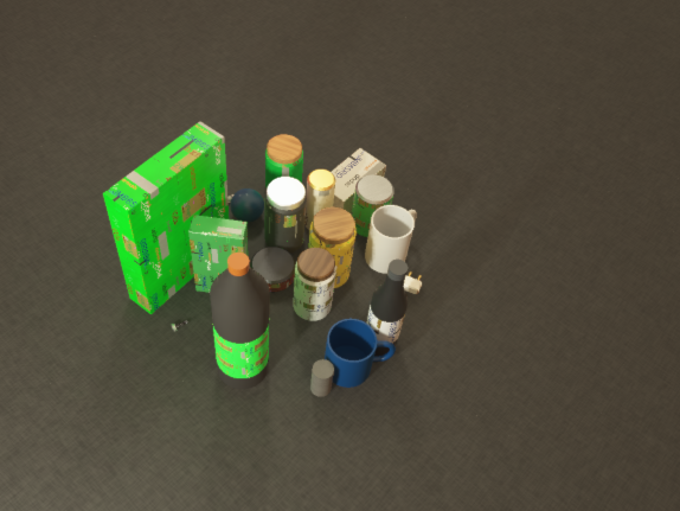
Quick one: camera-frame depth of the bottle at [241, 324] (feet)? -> 3.6
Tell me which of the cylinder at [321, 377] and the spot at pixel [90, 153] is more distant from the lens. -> spot at pixel [90, 153]
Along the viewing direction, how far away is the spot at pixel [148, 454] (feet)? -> 3.9
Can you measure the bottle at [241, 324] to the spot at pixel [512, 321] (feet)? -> 1.8
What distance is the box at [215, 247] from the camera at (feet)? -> 4.2
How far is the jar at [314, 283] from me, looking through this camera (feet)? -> 4.2
